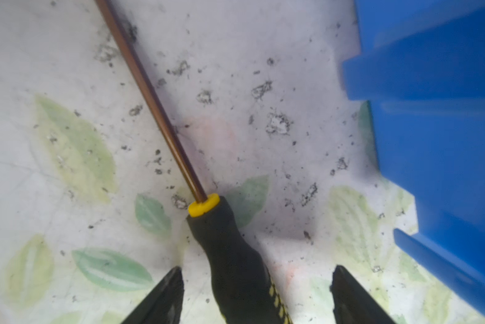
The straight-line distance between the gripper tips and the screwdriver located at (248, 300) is 1.0 centimetres.
